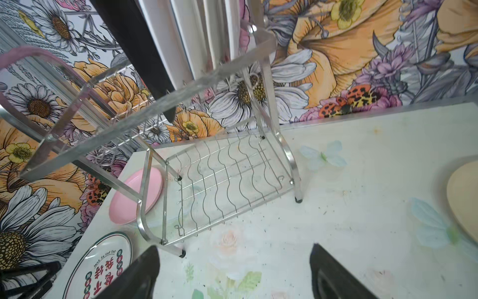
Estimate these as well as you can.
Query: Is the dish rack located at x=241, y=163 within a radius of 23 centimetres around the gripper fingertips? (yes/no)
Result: no
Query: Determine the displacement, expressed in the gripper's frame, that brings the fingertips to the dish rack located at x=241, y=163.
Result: 2.8 centimetres right, 15.9 centimetres down, 39.1 centimetres forward
